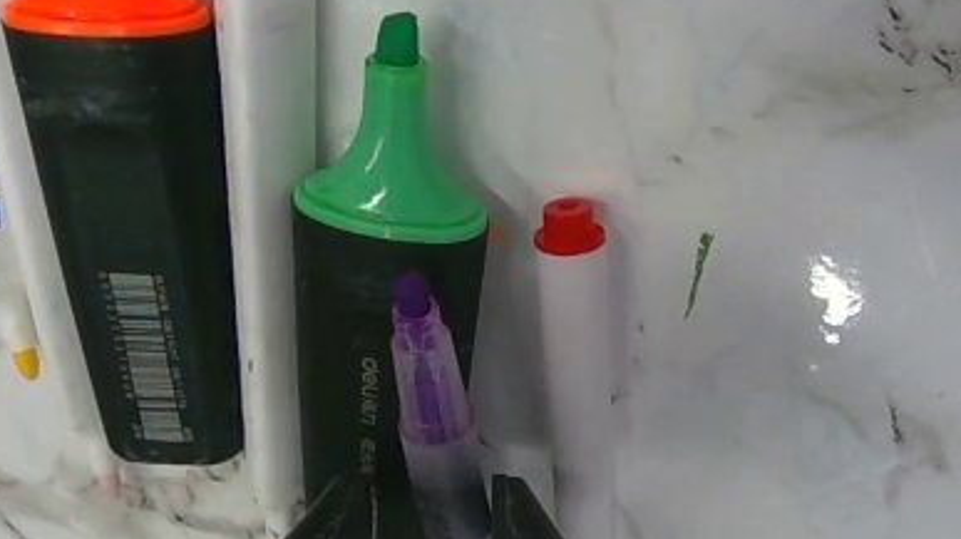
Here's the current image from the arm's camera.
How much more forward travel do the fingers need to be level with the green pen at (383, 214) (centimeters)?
1.7 centimeters
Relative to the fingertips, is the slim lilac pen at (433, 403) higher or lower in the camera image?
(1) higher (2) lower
(1)
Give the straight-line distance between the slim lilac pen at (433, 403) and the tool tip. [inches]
0.8 inches
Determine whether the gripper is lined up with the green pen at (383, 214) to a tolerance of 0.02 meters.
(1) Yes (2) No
(2)
